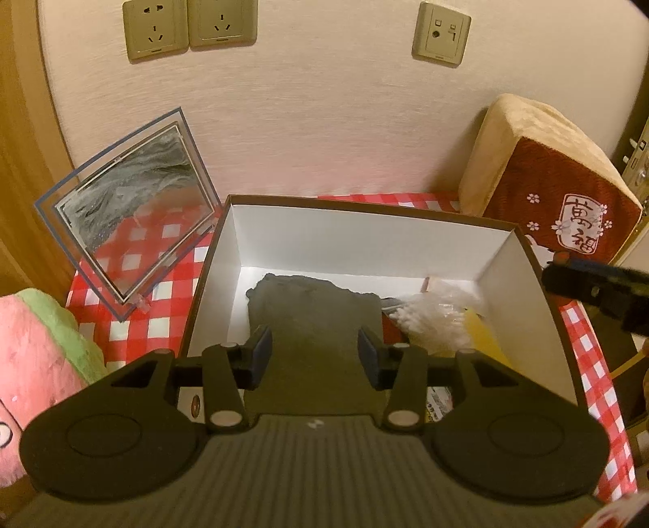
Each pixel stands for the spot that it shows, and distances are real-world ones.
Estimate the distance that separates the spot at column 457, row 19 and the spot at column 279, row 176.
approximately 0.377 m
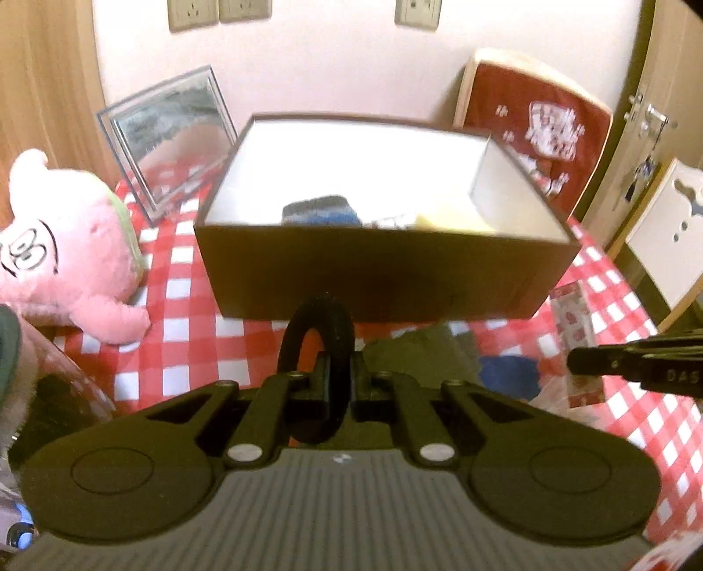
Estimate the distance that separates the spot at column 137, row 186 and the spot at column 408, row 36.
approximately 0.516 m
